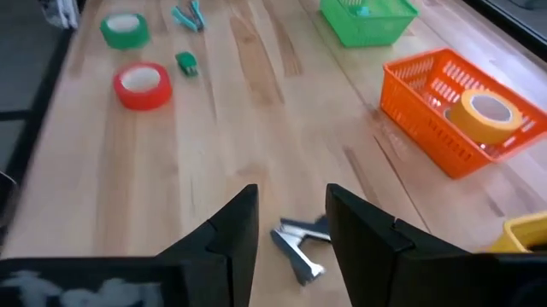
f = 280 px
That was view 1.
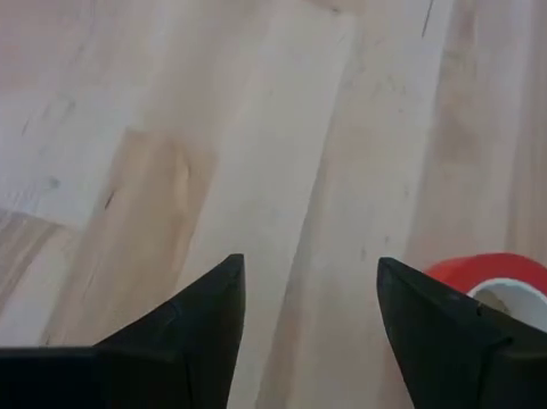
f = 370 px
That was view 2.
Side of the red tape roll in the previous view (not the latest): left.
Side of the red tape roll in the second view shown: right.
